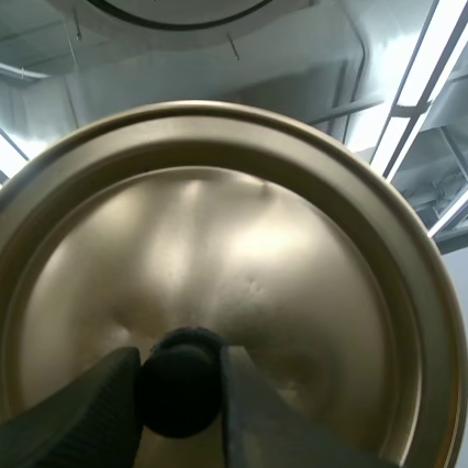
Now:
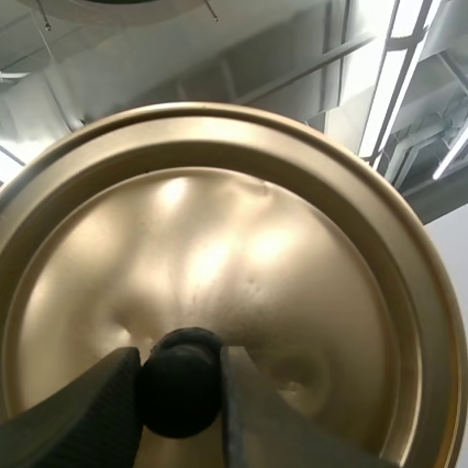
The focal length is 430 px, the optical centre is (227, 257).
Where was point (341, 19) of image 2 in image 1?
[353, 80]
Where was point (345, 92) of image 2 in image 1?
[347, 147]
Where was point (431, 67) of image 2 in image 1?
[430, 139]
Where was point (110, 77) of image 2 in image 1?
[127, 93]
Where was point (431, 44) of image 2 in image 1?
[432, 118]
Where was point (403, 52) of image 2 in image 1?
[406, 120]
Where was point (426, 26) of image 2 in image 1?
[430, 101]
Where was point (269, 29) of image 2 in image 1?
[285, 76]
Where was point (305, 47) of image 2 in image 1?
[316, 99]
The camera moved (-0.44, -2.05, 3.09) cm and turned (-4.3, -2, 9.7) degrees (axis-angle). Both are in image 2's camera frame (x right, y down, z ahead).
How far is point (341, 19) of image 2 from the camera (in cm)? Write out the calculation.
Same point in image 1: (353, 80)
Lens distortion: small
With the camera's turn undone = (353, 80) rotated by (4.3, 2, -9.7) degrees = (338, 18)
Parallax in x = 338 − 341 = -3 px, too small to triangulate
Depth by eye ≈ 182.2 cm
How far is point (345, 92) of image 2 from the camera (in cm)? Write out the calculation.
Same point in image 1: (347, 147)
Lens distortion: small
With the camera's turn undone = (347, 147) rotated by (4.3, 2, -9.7) degrees = (343, 90)
Parallax in x = 343 − 345 = -2 px, too small to triangulate
Depth by eye ≈ 230.4 cm
